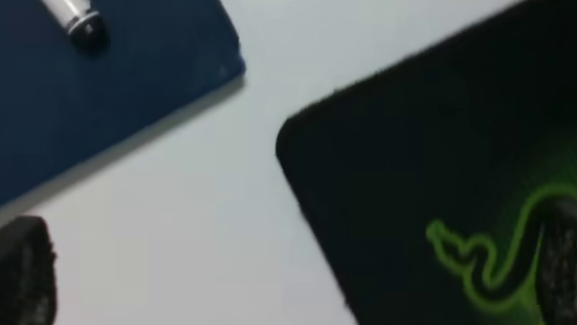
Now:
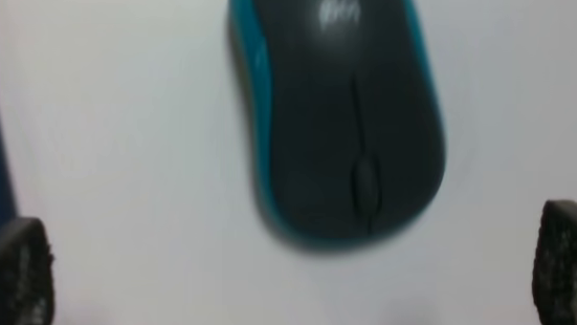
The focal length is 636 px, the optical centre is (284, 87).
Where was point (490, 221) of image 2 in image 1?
out of view
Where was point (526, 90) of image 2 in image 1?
out of view
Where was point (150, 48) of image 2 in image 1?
out of view
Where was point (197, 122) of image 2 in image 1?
out of view
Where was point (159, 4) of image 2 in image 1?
out of view
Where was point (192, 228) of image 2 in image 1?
out of view
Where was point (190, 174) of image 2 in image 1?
out of view
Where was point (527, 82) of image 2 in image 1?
out of view
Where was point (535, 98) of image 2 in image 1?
out of view
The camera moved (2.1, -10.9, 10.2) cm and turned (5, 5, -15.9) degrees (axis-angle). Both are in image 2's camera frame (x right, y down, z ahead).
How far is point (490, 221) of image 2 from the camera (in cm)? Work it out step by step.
In image 1: out of view, so can't triangulate
Estimated depth ~ 21.2 cm
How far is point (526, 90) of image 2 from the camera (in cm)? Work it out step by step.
In image 1: out of view, so can't triangulate
Estimated depth ~ 21.9 cm
